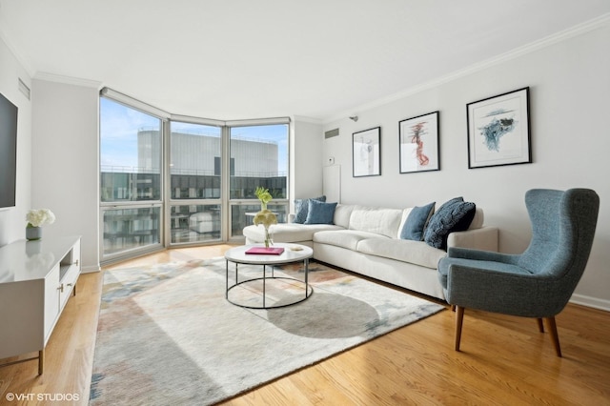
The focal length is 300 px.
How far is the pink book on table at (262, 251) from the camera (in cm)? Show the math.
Endpoints: (246, 250), (284, 251)
Actual size ~ 36.6 cm
Size in pixels = sqrt((284 - 246)**2 + (251 - 250)**2) = 38 px
Distance = focal length * actual size / size in pixels = 300 * 36.6 / 38 = 288.9 cm
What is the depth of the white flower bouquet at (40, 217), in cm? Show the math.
Endpoints: (25, 219), (55, 217)
Actual size ~ 28.9 cm
Size in pixels = sqrt((55 - 25)**2 + (219 - 217)**2) = 30 px
Distance = focal length * actual size / size in pixels = 300 * 28.9 / 30 = 289.0 cm
